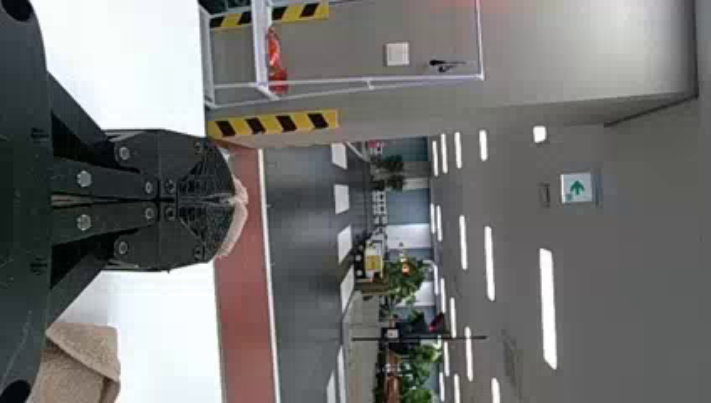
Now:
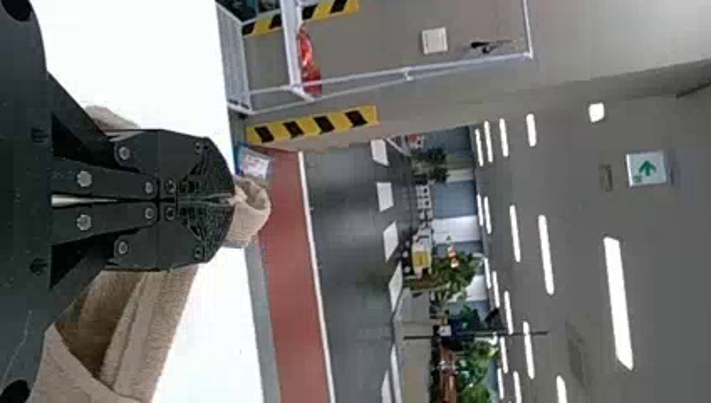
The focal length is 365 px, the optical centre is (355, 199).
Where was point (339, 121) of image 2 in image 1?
[301, 122]
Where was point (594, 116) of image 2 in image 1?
[537, 137]
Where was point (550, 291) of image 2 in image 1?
[491, 297]
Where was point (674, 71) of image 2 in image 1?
[600, 104]
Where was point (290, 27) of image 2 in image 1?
[260, 26]
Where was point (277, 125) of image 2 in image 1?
[239, 120]
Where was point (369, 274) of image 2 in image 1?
[322, 275]
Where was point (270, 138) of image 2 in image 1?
[232, 133]
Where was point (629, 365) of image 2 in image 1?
[554, 366]
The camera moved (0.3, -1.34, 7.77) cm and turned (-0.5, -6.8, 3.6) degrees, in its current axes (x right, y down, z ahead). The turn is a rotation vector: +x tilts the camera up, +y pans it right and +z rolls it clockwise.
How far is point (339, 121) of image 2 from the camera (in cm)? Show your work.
In image 1: (301, 122)
Lens distortion: small
Without the rotation = (301, 122) rotated by (0.5, 6.8, -3.6) degrees = (340, 122)
Disparity in x = 340 - 339 = 1 px, too small to triangulate
Depth ≈ 204.9 cm
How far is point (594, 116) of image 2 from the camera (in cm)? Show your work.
In image 1: (537, 137)
Lens distortion: small
Without the rotation = (537, 137) rotated by (0.5, 6.8, -3.6) degrees = (590, 116)
Disparity in x = 590 - 594 = -4 px, too small to triangulate
Depth ≈ 348.7 cm
